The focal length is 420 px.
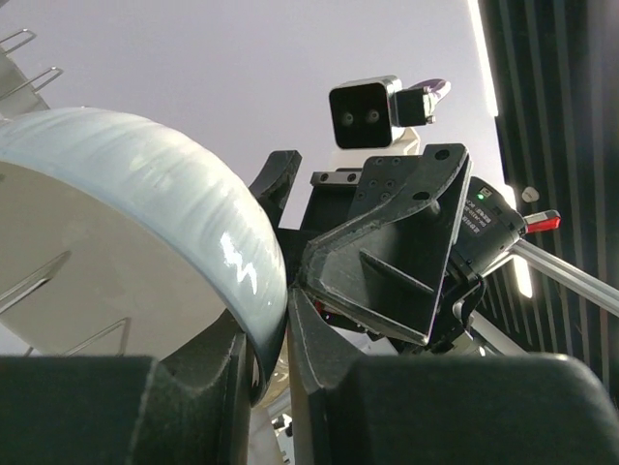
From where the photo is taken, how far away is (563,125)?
225.0cm

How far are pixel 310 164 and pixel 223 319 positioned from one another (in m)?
0.612

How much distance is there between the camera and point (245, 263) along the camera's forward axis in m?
0.103

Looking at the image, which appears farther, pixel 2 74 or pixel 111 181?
pixel 2 74

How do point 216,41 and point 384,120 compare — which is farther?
point 216,41

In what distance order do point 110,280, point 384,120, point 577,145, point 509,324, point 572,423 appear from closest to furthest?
point 572,423, point 110,280, point 384,120, point 577,145, point 509,324

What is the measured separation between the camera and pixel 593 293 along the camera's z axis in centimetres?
81.9

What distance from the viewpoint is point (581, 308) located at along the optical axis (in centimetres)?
307.4

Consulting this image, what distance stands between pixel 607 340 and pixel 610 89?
190.8cm

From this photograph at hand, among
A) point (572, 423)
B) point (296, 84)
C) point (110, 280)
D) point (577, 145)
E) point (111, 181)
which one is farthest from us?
point (577, 145)

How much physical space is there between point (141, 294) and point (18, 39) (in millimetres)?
496

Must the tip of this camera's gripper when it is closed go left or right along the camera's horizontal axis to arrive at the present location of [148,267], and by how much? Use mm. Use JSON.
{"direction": "left", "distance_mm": 49}

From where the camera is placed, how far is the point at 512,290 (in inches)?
150.52

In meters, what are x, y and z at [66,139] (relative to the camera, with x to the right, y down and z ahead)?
(-0.056, -0.022, 0.092)

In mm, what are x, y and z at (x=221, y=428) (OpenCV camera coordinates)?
(-13, 29, 60)

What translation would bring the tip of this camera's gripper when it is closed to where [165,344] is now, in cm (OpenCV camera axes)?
(-4.6, 2.5, 1.7)

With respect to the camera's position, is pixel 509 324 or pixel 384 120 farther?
pixel 509 324

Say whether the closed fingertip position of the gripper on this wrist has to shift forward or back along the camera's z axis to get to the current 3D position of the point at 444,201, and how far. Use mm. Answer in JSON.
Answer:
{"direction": "forward", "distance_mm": 60}

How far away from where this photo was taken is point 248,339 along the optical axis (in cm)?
10.1

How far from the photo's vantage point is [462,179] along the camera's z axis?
0.210m

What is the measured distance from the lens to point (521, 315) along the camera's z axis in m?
3.965

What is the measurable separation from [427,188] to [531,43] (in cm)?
239.8

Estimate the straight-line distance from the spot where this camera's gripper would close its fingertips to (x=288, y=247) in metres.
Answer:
0.103

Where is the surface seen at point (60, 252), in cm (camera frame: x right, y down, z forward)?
(-9.4, 0.7, 15.0)

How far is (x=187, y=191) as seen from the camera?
0.097 m

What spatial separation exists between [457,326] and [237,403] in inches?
11.23

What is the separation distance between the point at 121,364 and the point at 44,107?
333 millimetres
